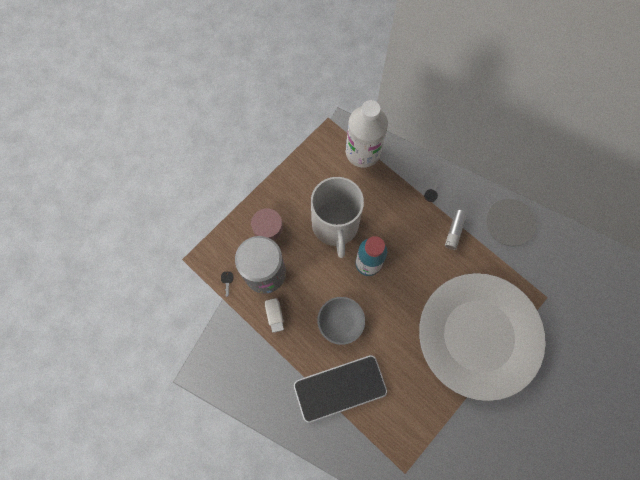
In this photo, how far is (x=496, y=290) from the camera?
90.1cm

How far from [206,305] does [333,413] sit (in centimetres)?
79.8

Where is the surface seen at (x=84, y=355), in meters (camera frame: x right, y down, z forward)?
(-0.684, 0.335, 1.514)

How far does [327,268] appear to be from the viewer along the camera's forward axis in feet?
3.033

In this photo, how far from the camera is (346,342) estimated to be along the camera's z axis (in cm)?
87.0

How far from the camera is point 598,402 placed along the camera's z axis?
862 millimetres

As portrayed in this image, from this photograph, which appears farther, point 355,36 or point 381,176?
point 355,36

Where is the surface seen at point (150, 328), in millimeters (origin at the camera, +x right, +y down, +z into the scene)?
(-499, 261, 1536)

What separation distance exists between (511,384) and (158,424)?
3.335 ft

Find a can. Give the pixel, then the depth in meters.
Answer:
(261, 264), 0.813 meters

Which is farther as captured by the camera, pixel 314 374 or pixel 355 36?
pixel 355 36

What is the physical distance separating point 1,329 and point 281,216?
1089mm

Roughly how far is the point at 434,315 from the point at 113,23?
5.227 feet

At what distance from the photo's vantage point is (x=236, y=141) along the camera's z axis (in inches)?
67.19

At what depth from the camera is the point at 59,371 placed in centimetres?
150.2

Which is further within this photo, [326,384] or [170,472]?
[170,472]

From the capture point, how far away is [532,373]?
85.7 centimetres

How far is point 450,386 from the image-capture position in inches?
33.47

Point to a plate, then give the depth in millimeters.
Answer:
(482, 337), 886 millimeters
